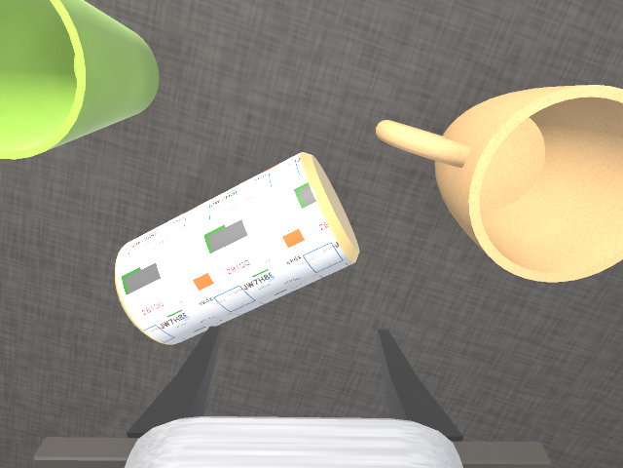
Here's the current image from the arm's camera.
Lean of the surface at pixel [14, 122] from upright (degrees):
7°
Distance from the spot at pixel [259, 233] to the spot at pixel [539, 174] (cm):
16.9 cm
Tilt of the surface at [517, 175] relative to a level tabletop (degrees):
0°
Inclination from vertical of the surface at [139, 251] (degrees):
31°
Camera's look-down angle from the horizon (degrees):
71°
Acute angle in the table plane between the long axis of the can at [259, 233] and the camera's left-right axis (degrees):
27°
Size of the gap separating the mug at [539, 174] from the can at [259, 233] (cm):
3.3 cm
